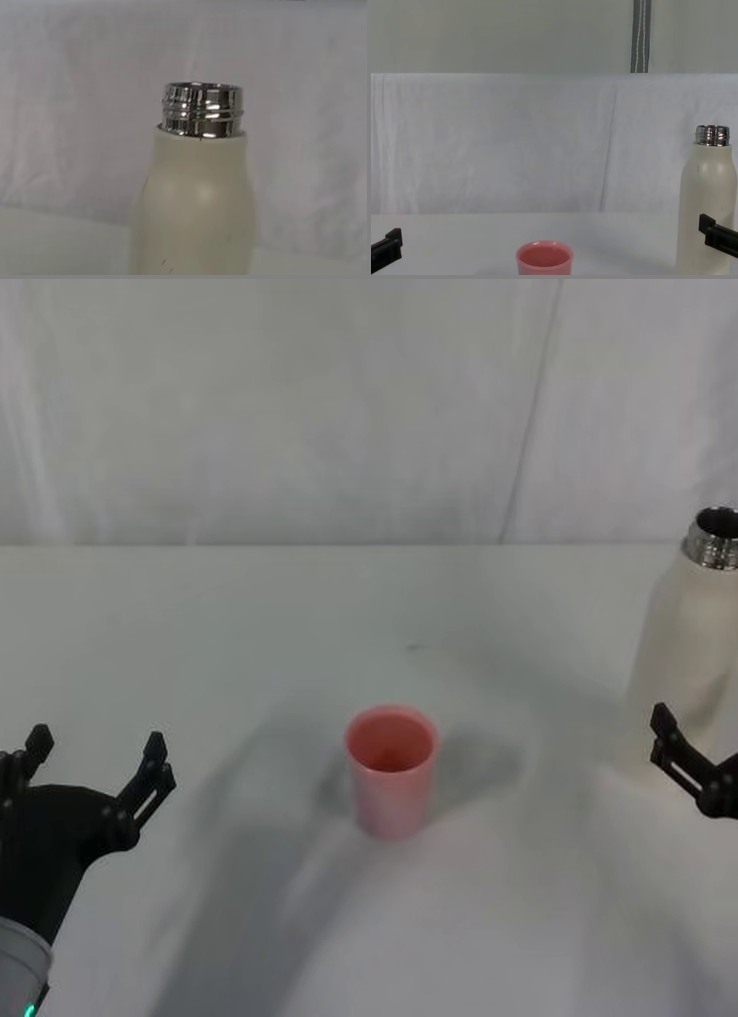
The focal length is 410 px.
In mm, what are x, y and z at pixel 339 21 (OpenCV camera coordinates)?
(186, -138, 536)

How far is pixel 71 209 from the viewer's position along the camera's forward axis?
25.43 inches

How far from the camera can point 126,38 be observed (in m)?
0.582

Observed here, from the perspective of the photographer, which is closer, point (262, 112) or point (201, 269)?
point (201, 269)

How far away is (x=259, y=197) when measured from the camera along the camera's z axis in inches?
23.21

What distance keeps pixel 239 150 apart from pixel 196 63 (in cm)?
38.8

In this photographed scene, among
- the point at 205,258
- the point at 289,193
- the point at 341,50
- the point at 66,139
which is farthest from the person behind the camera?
the point at 66,139

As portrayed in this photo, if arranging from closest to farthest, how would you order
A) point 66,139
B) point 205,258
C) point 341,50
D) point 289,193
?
point 205,258 → point 341,50 → point 289,193 → point 66,139

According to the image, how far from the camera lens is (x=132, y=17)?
577 millimetres

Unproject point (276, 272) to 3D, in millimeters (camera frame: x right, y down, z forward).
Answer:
(108, 156, 476)

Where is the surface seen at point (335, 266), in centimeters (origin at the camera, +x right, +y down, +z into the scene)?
(18.3, 15.5, 50.2)

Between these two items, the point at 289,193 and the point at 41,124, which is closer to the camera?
the point at 289,193

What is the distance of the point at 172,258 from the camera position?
19.3 centimetres

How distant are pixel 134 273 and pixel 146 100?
0.401 m

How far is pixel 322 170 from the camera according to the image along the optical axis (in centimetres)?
56.9

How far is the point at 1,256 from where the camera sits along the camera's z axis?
1.490 feet

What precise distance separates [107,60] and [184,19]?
0.396ft

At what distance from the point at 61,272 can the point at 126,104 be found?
0.855ft

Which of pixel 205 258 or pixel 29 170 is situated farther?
pixel 29 170

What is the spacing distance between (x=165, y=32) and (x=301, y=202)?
296mm

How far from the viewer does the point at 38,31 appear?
1.982ft

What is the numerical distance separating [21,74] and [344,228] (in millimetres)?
519

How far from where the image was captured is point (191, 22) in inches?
22.21
